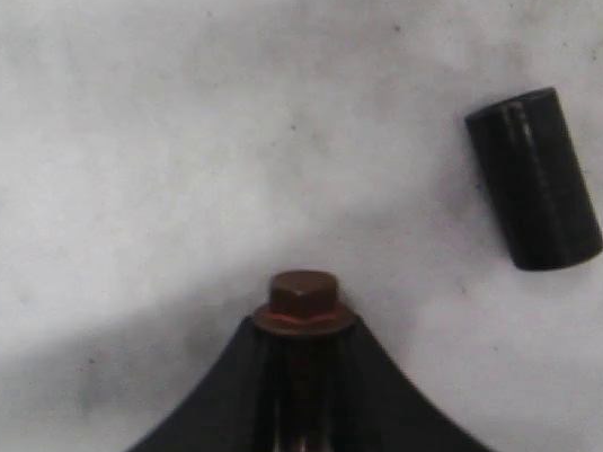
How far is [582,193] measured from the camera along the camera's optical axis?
100 millimetres

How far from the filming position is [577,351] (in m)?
0.121

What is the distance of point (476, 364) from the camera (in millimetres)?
120

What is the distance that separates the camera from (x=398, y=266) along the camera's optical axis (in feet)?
0.378

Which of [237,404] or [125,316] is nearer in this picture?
[237,404]

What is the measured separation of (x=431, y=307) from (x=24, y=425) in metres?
0.086

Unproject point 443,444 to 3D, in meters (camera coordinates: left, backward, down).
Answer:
(-0.018, -0.072, 0.027)

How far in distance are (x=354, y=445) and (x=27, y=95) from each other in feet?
0.277

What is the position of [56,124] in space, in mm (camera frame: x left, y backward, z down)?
(46, -105, -19)

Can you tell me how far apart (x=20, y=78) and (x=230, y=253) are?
51 mm

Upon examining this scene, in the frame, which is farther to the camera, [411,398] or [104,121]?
[104,121]

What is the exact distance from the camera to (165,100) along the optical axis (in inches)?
4.17

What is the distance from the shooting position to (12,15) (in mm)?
101

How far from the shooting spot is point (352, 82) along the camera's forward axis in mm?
108

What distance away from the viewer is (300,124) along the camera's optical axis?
109 mm

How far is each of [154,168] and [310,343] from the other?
4.5 cm

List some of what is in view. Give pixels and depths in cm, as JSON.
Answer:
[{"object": "rusty bolt", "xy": [302, 301], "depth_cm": 10.8}, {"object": "sleeve", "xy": [535, 178], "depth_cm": 9.9}]
